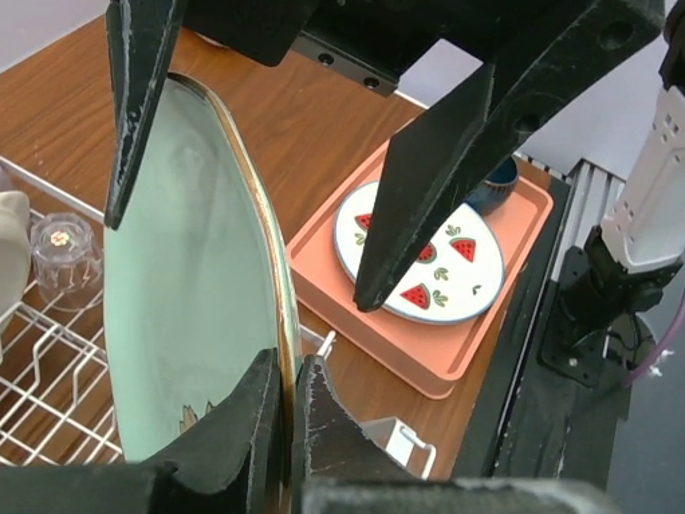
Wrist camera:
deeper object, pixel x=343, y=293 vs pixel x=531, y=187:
Pixel x=531, y=187
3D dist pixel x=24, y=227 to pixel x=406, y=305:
14.4 inches
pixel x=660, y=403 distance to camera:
23.8 inches
